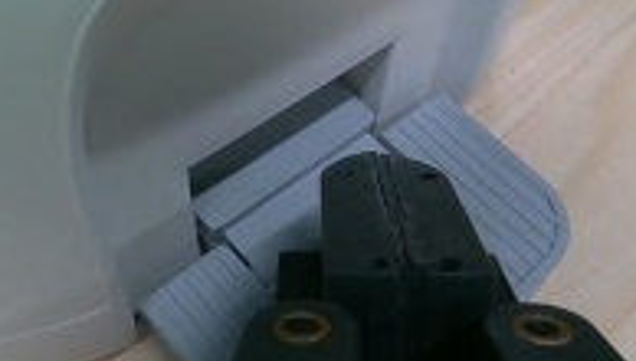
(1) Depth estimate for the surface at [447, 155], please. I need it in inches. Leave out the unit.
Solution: 5.0
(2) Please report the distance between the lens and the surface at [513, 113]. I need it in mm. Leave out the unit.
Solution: 151
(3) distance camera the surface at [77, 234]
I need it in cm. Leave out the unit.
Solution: 7.8
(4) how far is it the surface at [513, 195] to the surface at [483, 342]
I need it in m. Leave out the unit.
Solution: 0.054
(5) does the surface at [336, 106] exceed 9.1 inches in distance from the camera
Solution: No
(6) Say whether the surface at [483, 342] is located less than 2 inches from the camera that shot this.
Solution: No
